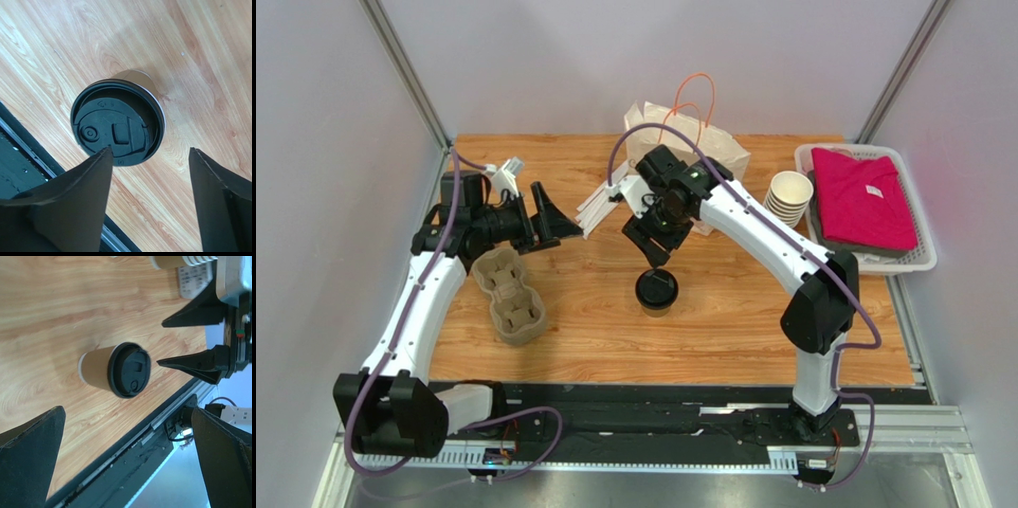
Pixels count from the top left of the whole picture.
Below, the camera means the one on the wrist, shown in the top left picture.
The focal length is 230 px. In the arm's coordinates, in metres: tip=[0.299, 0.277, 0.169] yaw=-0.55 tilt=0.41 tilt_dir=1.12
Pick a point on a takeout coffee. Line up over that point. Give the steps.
Takeout coffee: at (117, 126)
Going straight down, the gripper lands at: (153, 114)
Gap right in the picture ~ -0.032 m
Gap up in the picture ~ -0.008 m
Picture right, in the arm's axes = (cos(yaw), sin(yaw)) = (cos(-0.55), sin(-0.55)) = (0.853, -0.523)
Picture up, in the arm's axes = (-sin(yaw), cos(yaw)) = (0.523, 0.853)
Move = gap right * picture right + gap up * picture up = -0.032 * (0.853, -0.523) + (-0.008) * (0.523, 0.853) = (-0.031, 0.010) m
New position = tip + move = (0.299, 0.277) + (-0.031, 0.010) = (0.268, 0.287) m
Length of the move = sqrt((-0.031)**2 + 0.010**2) = 0.033 m
Lined up to begin with (within 0.02 m)? 0.033 >= 0.02, so no
